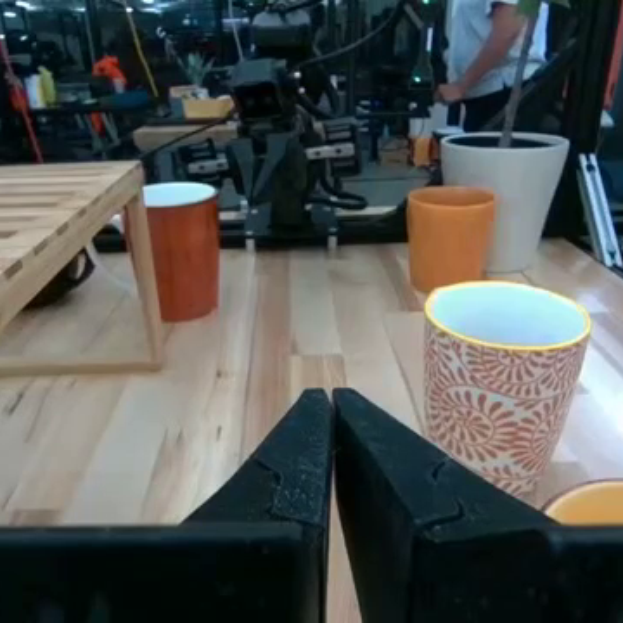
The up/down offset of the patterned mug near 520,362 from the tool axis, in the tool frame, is 6.7 centimeters down.
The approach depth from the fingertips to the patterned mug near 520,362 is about 16.9 centimeters.
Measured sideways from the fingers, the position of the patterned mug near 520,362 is 11.6 centimeters to the right.
